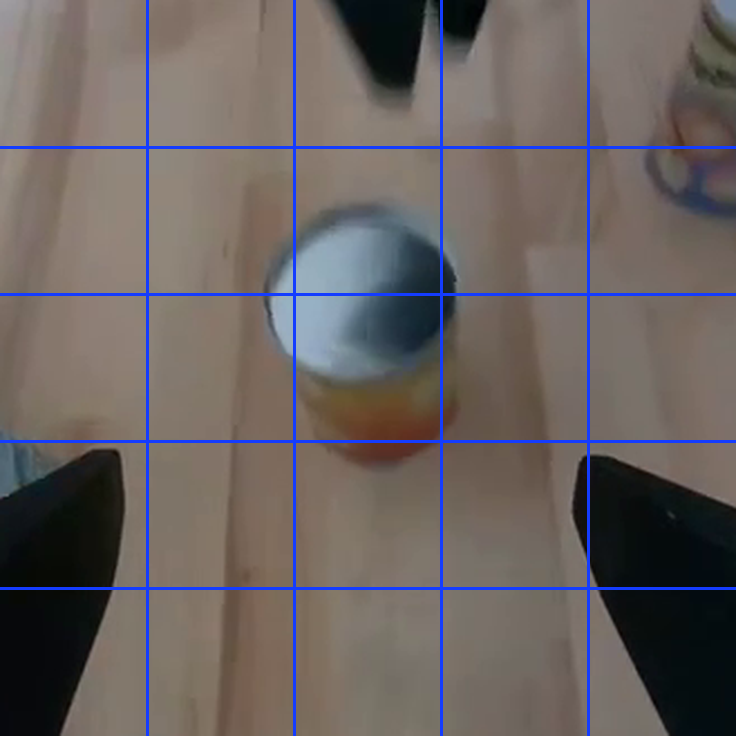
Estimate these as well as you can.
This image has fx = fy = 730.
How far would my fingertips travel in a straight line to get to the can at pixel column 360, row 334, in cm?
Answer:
13.4
